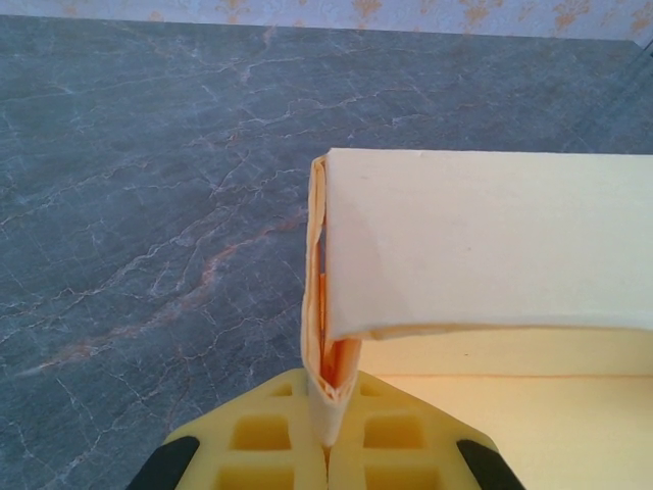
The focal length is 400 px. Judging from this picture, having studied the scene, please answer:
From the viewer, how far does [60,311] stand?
0.206 meters

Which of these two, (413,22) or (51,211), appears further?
(413,22)

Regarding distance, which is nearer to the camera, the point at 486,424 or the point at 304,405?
the point at 304,405

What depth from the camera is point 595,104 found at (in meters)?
0.453

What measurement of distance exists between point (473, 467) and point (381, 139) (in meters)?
0.309

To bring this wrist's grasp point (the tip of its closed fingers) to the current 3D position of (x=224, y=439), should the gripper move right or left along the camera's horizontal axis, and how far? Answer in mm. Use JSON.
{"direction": "left", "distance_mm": 16}

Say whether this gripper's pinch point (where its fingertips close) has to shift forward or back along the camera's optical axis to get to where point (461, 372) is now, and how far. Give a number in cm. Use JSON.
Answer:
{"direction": "forward", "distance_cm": 5.0}

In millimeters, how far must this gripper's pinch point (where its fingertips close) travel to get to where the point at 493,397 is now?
81

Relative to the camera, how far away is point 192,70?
34.1 cm

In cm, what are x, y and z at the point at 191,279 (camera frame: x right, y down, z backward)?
(-7.5, 1.9, -23.2)

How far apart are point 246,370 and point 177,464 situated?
0.157 m

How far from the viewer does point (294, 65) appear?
14.79 inches

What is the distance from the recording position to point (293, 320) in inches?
9.03

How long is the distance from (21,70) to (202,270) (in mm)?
223

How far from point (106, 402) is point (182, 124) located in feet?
0.661

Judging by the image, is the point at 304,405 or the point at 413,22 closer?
the point at 304,405

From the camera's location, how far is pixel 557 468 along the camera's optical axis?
135mm

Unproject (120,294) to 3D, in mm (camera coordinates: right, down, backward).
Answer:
(-110, 27, -218)

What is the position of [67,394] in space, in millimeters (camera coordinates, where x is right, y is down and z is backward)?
(-119, 69, -186)

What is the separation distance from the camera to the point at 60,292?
21.2cm

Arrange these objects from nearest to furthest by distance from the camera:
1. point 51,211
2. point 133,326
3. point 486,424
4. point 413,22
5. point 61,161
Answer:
point 486,424, point 133,326, point 51,211, point 61,161, point 413,22

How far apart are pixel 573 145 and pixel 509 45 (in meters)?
0.182

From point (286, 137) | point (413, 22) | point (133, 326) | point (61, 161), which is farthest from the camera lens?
point (413, 22)

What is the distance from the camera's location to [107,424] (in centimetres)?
18.2

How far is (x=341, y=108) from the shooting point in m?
0.351

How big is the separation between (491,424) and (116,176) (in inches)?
9.99

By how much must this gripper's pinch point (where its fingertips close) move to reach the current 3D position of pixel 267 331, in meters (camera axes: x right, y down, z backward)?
(-0.031, 0.013, -0.130)
